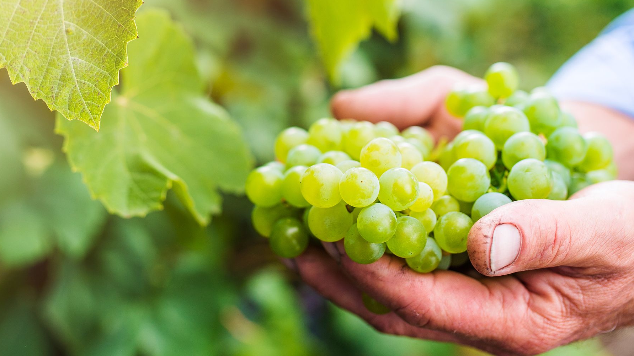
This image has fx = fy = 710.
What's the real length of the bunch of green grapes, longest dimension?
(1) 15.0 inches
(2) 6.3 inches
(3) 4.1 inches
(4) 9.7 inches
(2) 6.3 inches
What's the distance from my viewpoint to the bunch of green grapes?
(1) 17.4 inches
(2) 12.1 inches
(2) 12.1 inches
